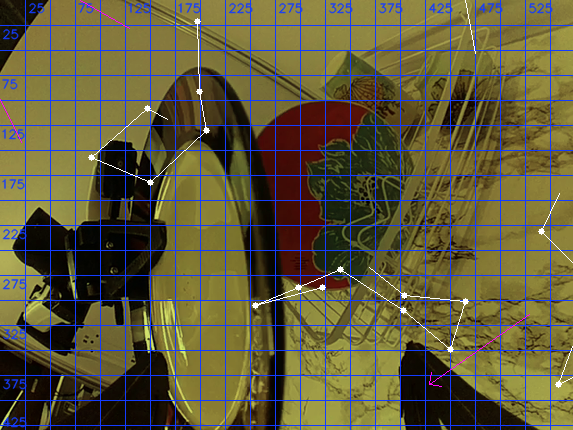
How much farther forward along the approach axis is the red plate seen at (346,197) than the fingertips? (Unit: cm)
26.0
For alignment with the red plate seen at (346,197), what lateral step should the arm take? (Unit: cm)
7.7 right
